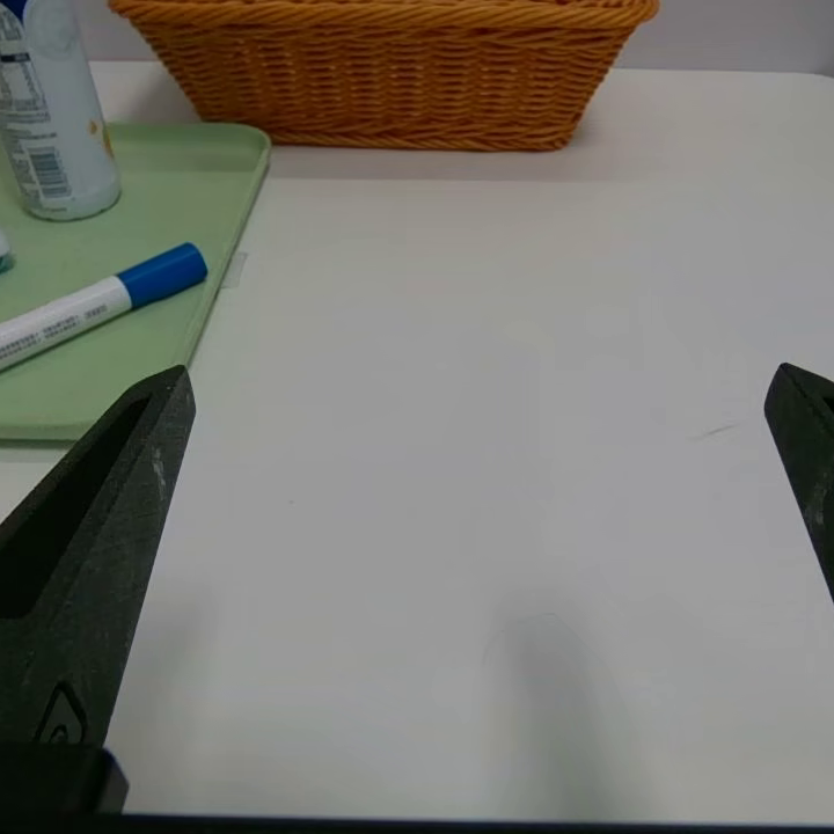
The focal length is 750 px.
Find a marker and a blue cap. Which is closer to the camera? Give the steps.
Marker: pixel (2, 345), depth ~ 28.4 cm
Blue cap: pixel (172, 270), depth ~ 32.4 cm
Comparison: 28.4 < 32.4
Closer: marker
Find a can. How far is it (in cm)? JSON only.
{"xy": [22, 38], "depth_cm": 32.1}
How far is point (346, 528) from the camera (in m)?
0.238
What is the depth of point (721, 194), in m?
0.412
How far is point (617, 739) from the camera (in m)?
0.188
